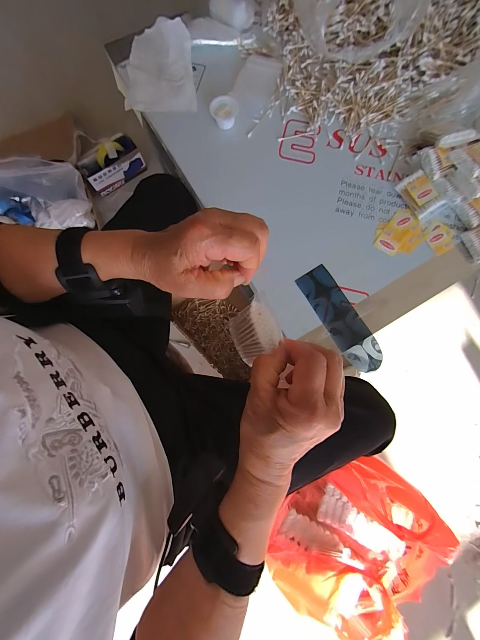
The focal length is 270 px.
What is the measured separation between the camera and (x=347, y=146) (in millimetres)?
505

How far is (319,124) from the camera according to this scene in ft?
1.67

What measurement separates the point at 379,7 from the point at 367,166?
0.974 ft

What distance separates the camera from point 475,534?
78.1 cm

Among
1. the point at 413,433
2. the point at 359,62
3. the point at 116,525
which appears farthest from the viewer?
the point at 413,433

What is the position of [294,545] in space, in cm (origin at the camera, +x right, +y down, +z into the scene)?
(11.8, 49.0, 57.6)

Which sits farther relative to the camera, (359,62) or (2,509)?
(359,62)

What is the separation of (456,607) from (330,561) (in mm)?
568

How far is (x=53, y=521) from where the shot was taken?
0.13m

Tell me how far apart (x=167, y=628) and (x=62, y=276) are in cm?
29.2

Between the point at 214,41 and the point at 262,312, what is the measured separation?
63.0 cm

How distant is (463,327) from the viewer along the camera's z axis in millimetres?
904

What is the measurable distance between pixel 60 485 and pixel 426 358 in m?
1.03

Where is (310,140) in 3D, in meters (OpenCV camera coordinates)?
(0.135, -0.343, 0.507)

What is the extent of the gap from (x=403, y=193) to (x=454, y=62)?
0.27m

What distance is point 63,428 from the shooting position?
16.1cm

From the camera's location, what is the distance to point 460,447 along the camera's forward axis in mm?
836

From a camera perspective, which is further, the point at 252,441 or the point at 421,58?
the point at 421,58

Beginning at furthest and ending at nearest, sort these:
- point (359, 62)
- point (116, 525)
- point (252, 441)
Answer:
point (359, 62)
point (252, 441)
point (116, 525)

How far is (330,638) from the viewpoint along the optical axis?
2.460 ft

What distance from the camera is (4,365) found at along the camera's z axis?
0.15 meters

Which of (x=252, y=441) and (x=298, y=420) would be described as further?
(x=252, y=441)

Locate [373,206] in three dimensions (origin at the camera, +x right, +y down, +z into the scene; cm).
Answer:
(24.3, -20.8, 48.4)
